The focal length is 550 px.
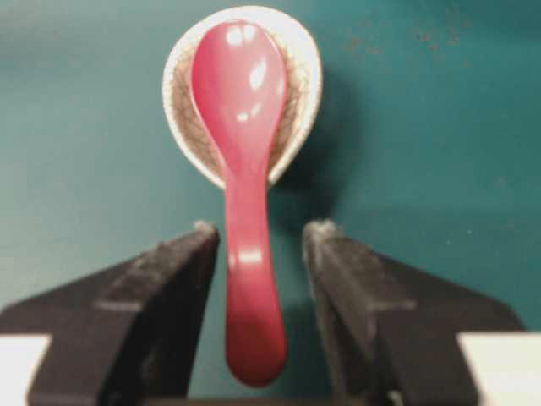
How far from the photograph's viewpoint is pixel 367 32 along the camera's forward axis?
0.840ft

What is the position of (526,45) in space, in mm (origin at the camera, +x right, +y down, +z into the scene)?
(113, -72, 239)

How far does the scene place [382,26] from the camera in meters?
0.257

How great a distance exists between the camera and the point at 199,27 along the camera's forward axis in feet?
0.767

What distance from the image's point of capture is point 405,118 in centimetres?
22.8

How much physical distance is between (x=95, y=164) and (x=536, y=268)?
0.179m

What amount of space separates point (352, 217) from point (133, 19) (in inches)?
6.42

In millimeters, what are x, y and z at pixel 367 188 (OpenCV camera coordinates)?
(39, -9, 213)

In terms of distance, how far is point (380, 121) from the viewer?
0.750ft

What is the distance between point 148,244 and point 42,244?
0.146 feet

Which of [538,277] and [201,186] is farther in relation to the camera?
[201,186]

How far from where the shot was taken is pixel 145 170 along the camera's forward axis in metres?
0.233

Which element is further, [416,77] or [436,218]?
[416,77]

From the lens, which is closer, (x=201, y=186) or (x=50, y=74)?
(x=201, y=186)

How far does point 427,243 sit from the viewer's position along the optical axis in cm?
19.8

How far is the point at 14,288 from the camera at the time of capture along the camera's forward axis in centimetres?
21.2

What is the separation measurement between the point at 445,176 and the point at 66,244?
0.496 ft

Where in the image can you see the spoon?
(241, 111)
